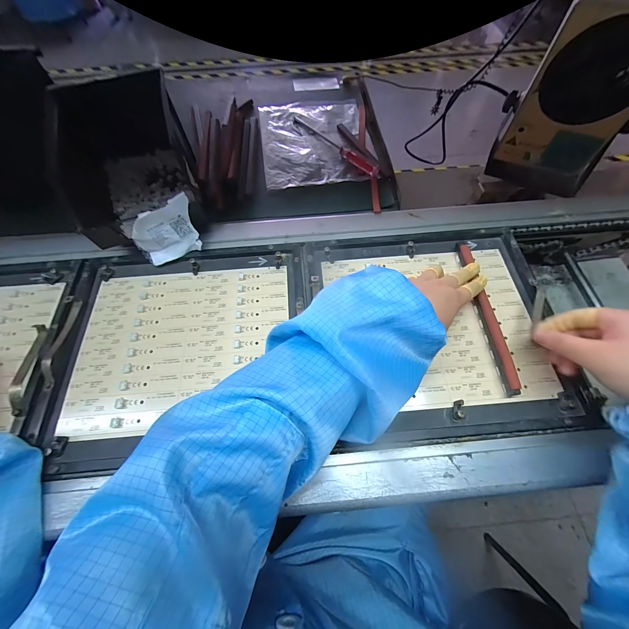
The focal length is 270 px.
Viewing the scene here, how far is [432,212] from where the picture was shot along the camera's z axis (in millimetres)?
421

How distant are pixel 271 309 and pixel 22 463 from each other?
29.0cm

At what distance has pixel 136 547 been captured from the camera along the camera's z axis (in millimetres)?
134

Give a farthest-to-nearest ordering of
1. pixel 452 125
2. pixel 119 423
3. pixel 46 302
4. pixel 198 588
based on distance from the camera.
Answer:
pixel 452 125 > pixel 46 302 > pixel 119 423 > pixel 198 588

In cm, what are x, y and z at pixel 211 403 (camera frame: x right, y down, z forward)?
(-7.0, 6.0, 18.4)

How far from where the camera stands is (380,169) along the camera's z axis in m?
0.457

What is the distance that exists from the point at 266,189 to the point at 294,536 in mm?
523

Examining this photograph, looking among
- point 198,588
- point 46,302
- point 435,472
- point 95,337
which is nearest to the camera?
point 198,588

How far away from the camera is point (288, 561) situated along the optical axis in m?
0.332

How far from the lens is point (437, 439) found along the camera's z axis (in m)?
0.291

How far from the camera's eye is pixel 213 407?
0.185 m

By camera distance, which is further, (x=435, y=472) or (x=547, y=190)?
(x=547, y=190)

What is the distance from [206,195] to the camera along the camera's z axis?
42.4 centimetres

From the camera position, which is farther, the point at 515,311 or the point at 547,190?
the point at 547,190

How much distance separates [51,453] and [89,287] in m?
0.213

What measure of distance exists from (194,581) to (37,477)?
0.255 metres

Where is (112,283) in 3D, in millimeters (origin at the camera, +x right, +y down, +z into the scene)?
(-288, -44, 386)

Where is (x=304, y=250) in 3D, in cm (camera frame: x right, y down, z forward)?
(-1.4, -9.3, 39.2)

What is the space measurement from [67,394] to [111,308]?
0.377 feet

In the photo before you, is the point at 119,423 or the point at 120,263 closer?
the point at 119,423

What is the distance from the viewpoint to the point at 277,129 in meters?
0.520

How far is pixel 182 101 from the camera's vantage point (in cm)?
54.4

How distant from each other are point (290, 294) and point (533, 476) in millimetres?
327
